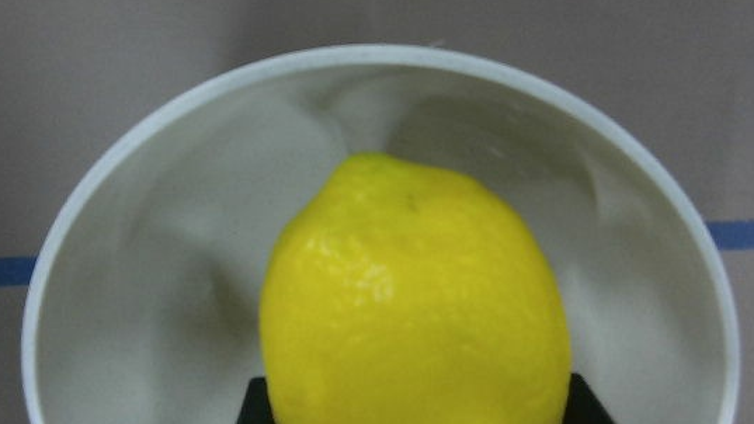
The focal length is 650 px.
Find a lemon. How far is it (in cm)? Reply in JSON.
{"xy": [414, 343], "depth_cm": 12.2}
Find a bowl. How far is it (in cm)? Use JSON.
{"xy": [141, 318], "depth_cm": 17.1}
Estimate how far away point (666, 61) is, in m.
0.185
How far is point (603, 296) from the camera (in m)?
0.176
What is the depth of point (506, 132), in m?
0.171
